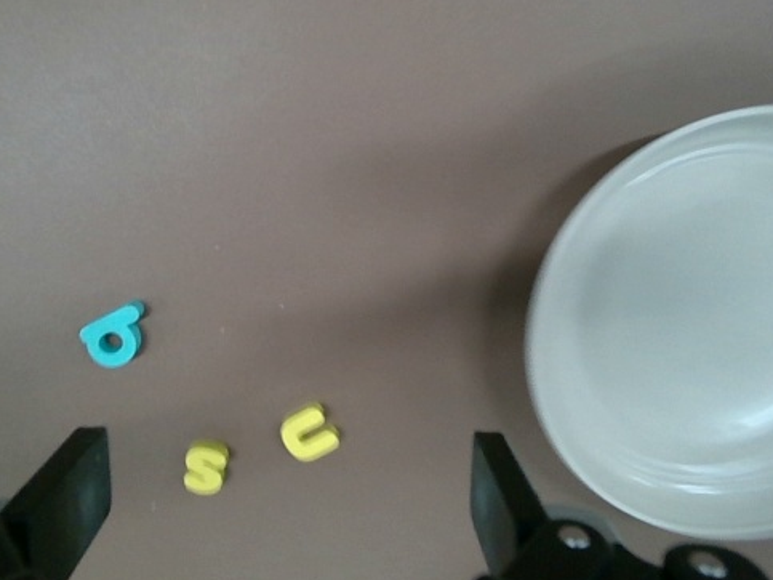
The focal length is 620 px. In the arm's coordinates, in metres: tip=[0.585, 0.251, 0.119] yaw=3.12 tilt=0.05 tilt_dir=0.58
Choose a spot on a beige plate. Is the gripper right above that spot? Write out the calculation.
Beige plate: at (695, 314)
Spot straight below the gripper: (323, 306)
Error right in the picture ≈ 0.173 m
Error up in the picture ≈ -0.003 m
Picture right, in the arm's axes = (cos(yaw), sin(yaw)) = (cos(3.12), sin(3.12)) = (-1.000, 0.022)
Picture up, in the arm's axes = (-sin(yaw), cos(yaw)) = (-0.022, -1.000)
Move = error right × picture right + error up × picture up = 0.173 × (-1.000, 0.022) + (-0.003) × (-0.022, -1.000) = (-0.173, 0.007) m
Goal = tip + move = (0.585, 0.251) + (-0.173, 0.007) = (0.412, 0.258) m
Distance to move = √((-0.173)² + 0.007²) = 0.173 m
Lined up (within 0.02 m)? 0.173 ≥ 0.02, so no
